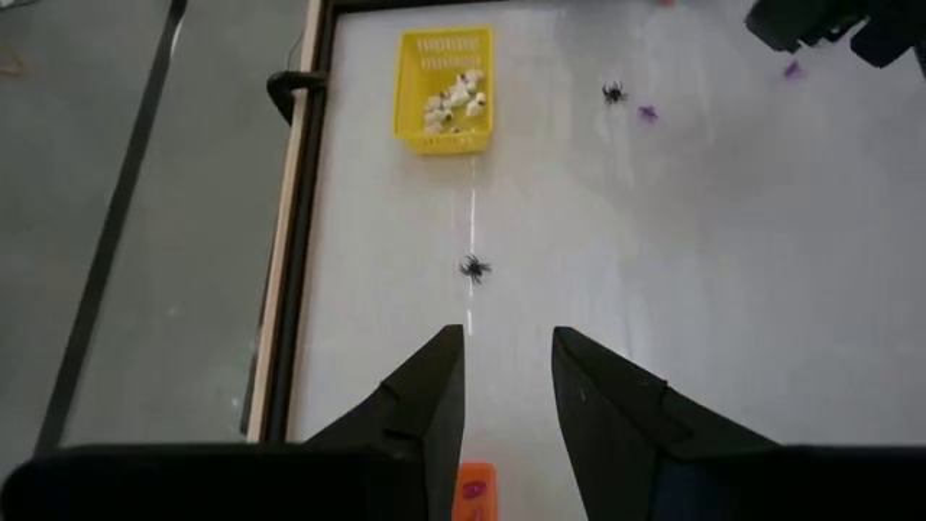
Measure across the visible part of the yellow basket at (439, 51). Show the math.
Real span ≈ 11.7 cm
Edges: (395, 90), (492, 90)
Span in the image = 492 − 395 = 97 px
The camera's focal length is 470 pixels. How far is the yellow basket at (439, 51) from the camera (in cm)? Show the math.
Distance from the camera = focal length × real span ÷ span in the image = 470 × 11.7 ÷ 97 = 56.7 cm
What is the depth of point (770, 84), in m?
0.557
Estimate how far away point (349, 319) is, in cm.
51.6
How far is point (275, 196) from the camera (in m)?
1.568
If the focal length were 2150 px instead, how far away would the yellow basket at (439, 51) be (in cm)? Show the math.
Distance from the camera = focal length × real span ÷ span in the image = 2150 × 11.7 ÷ 97 = 259.3 cm
